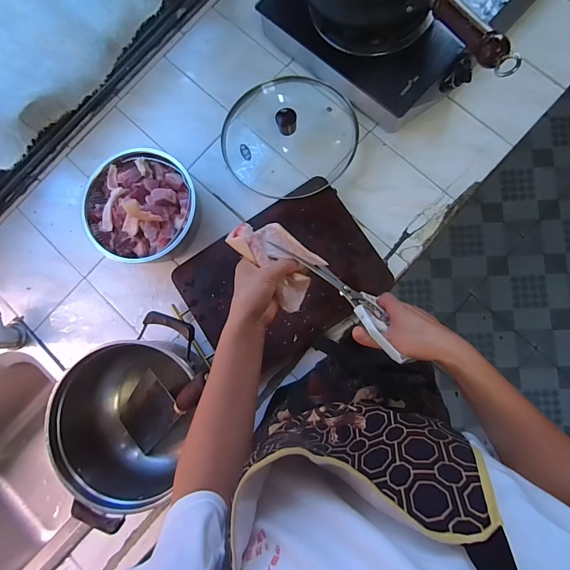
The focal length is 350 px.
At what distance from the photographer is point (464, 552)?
21.3 cm

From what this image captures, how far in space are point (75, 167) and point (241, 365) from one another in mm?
602

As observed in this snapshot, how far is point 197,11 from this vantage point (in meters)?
0.730

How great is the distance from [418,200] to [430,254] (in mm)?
728

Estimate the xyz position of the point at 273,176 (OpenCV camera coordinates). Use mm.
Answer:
(-23, -213, 680)

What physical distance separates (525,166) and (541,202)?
0.519 ft

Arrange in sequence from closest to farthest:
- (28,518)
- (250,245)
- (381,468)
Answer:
1. (381,468)
2. (250,245)
3. (28,518)

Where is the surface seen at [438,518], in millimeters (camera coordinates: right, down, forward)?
(104, 159, 235)

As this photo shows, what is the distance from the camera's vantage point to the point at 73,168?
71.8cm

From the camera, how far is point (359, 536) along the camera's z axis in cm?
24.1

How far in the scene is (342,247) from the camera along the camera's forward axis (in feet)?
2.063

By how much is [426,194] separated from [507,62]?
25.4cm

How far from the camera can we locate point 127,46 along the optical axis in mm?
667

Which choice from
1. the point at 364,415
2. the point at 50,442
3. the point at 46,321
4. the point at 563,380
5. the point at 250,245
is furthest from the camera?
the point at 563,380

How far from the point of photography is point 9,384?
0.842 meters

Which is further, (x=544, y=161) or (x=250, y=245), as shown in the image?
(x=544, y=161)

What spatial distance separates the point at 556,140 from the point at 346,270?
126.6cm

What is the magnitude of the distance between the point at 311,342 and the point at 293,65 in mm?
554

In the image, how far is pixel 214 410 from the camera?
1.300 ft

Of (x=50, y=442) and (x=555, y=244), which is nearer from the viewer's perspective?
(x=50, y=442)

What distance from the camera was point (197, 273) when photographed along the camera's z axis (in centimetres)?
64.9

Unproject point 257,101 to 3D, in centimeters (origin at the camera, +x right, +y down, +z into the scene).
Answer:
(-5.5, -36.5, 68.5)

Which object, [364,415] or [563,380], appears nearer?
[364,415]
